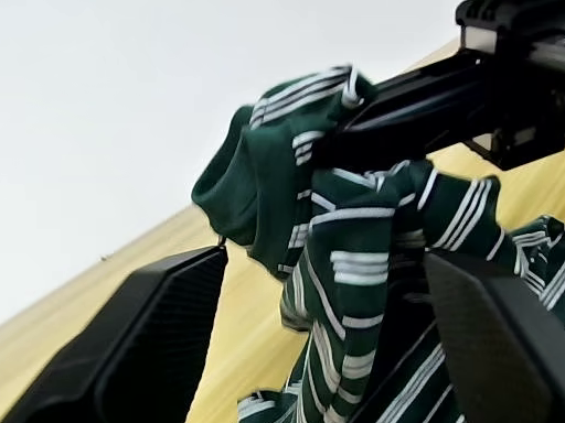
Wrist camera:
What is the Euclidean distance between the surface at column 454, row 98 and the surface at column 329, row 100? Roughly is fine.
0.05 meters.
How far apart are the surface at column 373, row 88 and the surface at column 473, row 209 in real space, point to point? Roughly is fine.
0.07 meters.
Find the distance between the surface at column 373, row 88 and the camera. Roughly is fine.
0.14 meters.
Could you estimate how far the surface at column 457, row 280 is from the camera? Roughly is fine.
0.07 meters.
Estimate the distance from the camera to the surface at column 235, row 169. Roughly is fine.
0.15 meters.
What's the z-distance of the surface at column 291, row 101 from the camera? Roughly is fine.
0.14 meters.
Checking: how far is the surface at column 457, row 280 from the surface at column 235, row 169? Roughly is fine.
0.11 meters.
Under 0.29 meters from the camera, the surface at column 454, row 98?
Yes.
